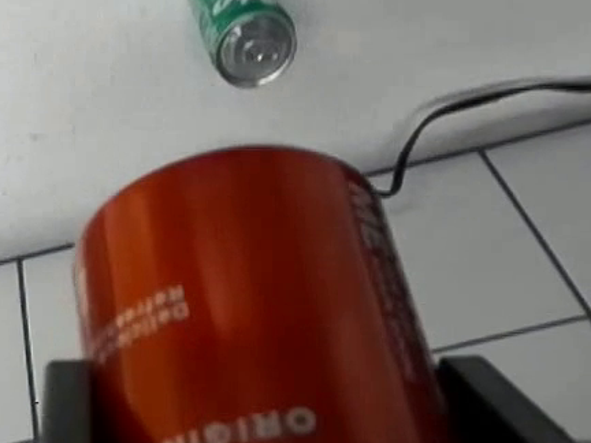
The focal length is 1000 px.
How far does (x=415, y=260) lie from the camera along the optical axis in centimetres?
81.6

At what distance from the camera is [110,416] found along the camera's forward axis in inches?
5.85

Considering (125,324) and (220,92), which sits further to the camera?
(220,92)

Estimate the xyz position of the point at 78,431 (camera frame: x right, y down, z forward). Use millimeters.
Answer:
(-31, 30, 140)

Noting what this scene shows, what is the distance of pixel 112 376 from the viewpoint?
0.151 m

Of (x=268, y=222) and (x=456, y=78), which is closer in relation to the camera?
(x=268, y=222)

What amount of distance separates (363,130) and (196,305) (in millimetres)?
725

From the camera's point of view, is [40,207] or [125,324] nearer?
[125,324]

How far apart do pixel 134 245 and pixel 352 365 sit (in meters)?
0.040

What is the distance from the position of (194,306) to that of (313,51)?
0.670 m

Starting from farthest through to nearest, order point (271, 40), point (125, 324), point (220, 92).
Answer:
point (220, 92) → point (271, 40) → point (125, 324)

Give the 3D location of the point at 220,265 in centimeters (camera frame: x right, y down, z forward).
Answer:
(-1.1, 0.7, 15.1)

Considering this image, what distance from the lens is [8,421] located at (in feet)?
2.346

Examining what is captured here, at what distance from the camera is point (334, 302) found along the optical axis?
150 mm

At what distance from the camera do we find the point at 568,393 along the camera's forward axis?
715 mm

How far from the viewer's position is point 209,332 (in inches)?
5.70

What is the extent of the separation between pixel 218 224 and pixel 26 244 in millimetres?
720

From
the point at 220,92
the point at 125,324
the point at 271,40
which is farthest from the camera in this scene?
the point at 220,92

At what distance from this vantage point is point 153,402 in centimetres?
14.3

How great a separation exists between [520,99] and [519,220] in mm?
110

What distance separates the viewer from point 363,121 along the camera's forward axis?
33.81 inches

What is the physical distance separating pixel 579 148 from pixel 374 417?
79.7 cm

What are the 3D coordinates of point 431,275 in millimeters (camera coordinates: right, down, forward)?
(101, 43, 805)
